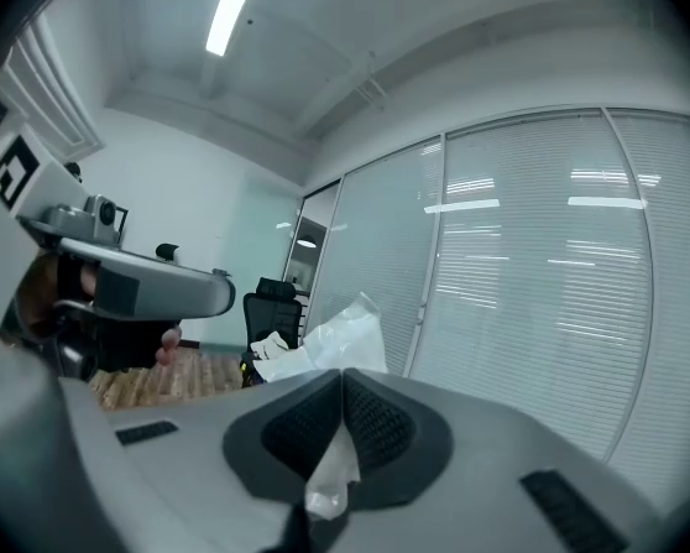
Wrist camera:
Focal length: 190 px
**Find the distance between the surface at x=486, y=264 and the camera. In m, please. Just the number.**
0.768

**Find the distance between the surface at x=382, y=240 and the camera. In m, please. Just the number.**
1.282

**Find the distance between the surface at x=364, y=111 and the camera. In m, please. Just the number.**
1.899

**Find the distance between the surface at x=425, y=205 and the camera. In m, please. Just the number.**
1.080

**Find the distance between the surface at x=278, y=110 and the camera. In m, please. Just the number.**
2.133

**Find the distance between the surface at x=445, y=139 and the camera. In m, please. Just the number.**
1.037

